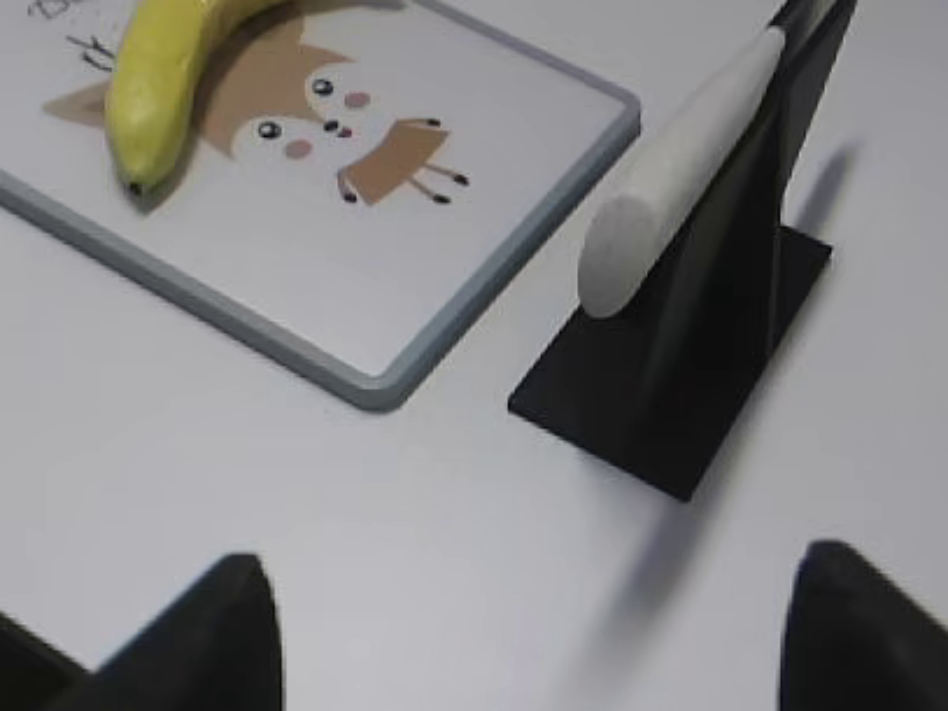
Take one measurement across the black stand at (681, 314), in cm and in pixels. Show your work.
Physical size ≈ 17.3 cm
Opposite edges: (596, 454), (831, 70)
Size in the image = sqrt((831 - 596)^2 + (454 - 70)^2) = 450 px
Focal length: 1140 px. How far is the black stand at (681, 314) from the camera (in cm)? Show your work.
Distance = focal length * physical size / size in the image = 1140 * 17.3 / 450 = 43.8 cm
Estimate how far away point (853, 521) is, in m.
0.419
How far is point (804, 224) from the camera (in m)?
0.513
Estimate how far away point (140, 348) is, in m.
0.425
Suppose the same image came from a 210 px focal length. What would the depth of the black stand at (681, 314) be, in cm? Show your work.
Distance = focal length * physical size / size in the image = 210 * 17.3 / 450 = 8.1 cm
